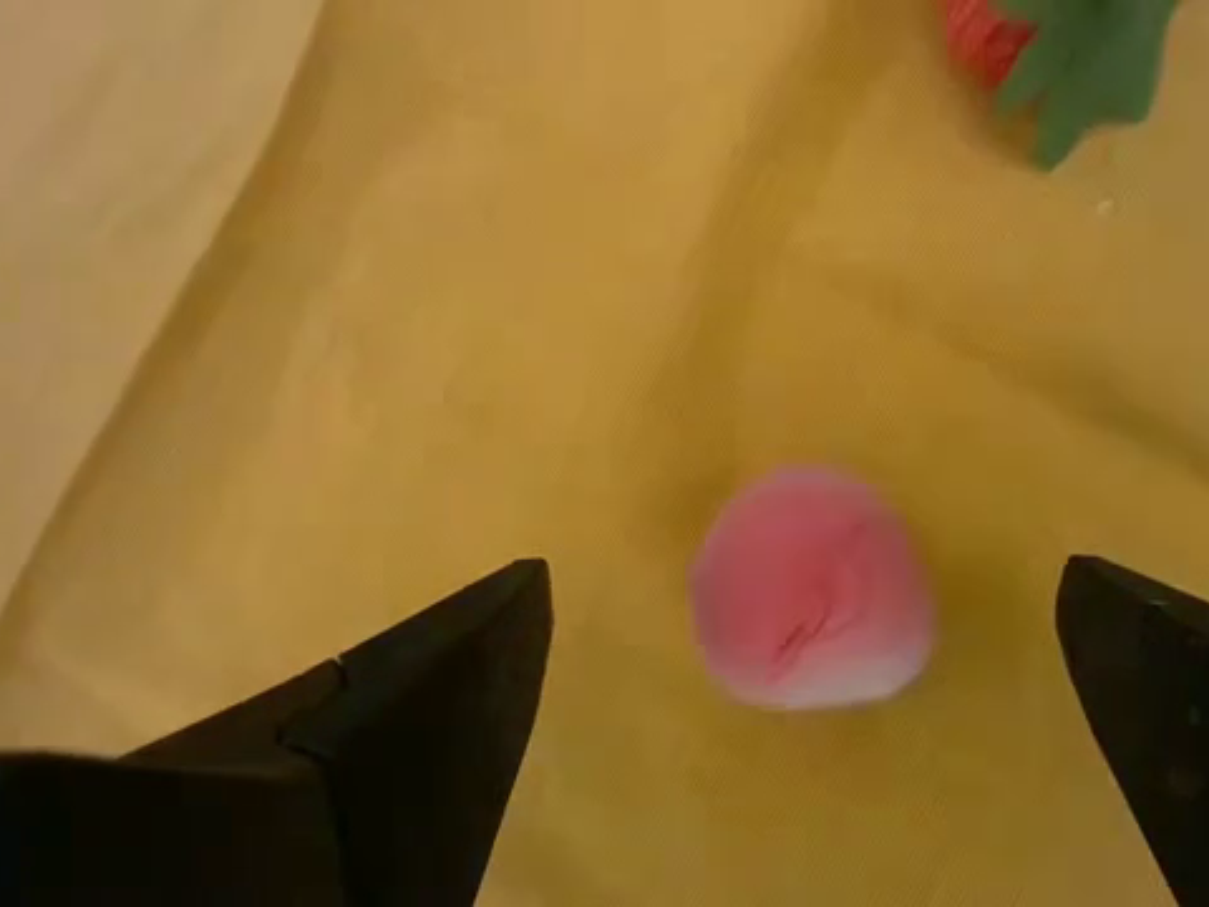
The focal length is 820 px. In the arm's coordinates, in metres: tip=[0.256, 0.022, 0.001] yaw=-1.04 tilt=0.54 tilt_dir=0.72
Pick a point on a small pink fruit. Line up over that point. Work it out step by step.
Small pink fruit: at (812, 588)
Going straight down, the gripper lands at: (788, 604)
Offset right in the image ≈ 0.003 m
Offset up in the image ≈ 0.002 m
Image right, in the arm's axes = (cos(yaw), sin(yaw)) = (cos(-1.04), sin(-1.04)) = (0.506, -0.862)
Image up, in the arm's axes = (-sin(yaw), cos(yaw)) = (0.862, 0.506)
Move = offset right · image right + offset up · image up = 0.003 · (0.506, -0.862) + 0.002 · (0.862, 0.506) = (0.003, -0.002) m
Goal = tip + move = (0.256, 0.022) + (0.003, -0.002) = (0.259, 0.020) m
Length of the move = √(0.003² + (-0.002)²) = 0.004 m
Lined up before the move (within 0.02 m)? 0.004 < 0.02, so yes
